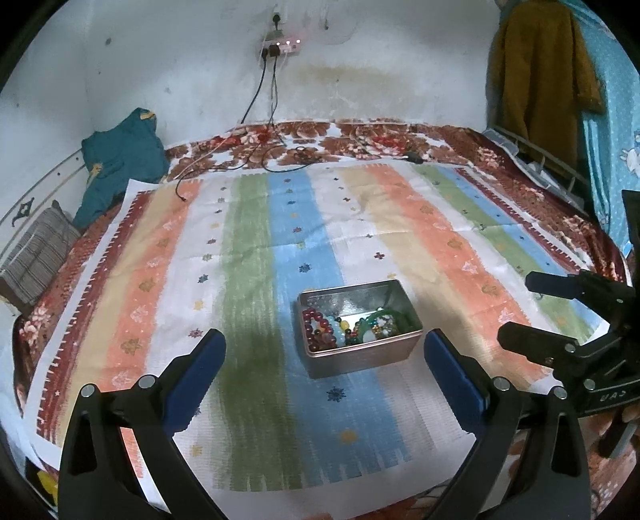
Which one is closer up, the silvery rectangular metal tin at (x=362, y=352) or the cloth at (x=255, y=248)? silvery rectangular metal tin
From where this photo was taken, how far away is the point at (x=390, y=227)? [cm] 52.1
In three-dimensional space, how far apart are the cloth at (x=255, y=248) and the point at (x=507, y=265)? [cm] 54.5
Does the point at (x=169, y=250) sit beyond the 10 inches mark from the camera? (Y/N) Y
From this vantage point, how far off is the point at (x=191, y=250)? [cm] 45.9
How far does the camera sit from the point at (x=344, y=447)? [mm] 211
